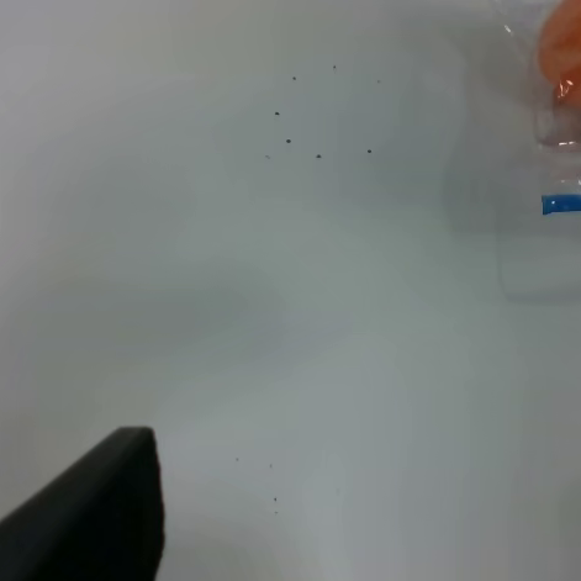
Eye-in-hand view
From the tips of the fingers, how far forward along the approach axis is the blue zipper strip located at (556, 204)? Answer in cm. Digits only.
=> 35.9
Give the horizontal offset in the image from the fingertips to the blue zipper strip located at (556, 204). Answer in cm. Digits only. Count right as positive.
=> +12.4
